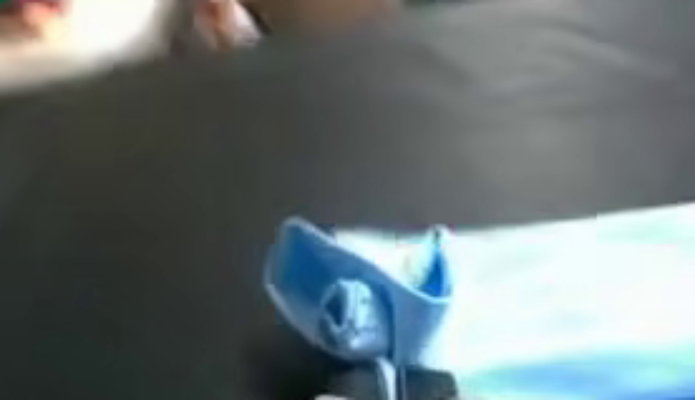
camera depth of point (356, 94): 46.0cm
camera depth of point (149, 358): 29.2cm
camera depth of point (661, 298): 25.4cm
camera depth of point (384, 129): 41.7cm
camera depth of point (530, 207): 33.6cm
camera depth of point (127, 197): 39.9cm
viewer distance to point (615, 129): 38.0cm
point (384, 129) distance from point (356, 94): 5.0cm
